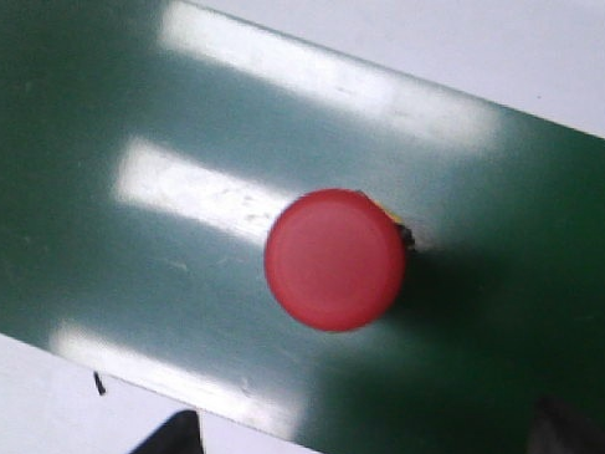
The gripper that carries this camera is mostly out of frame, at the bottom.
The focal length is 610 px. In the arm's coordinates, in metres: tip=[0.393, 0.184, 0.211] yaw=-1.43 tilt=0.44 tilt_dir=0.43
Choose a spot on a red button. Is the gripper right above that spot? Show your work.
Red button: at (333, 245)
Going straight down, the gripper lands at: (410, 386)
Gap right in the picture ≈ -0.008 m
Gap up in the picture ≈ 0.041 m
Picture right, in the arm's axes = (cos(yaw), sin(yaw)) = (cos(-1.43), sin(-1.43)) = (0.140, -0.990)
Picture up, in the arm's axes = (-sin(yaw), cos(yaw)) = (0.990, 0.140)
Move = gap right · picture right + gap up · picture up = -0.008 · (0.140, -0.990) + 0.041 · (0.990, 0.140) = (0.039, 0.014) m
Target = tip + move = (0.393, 0.184) + (0.039, 0.014) = (0.432, 0.198) m
Length of the move = √(0.039² + 0.014²) = 0.041 m
Lined up (within 0.02 m)? 0.041 ≥ 0.02, so no
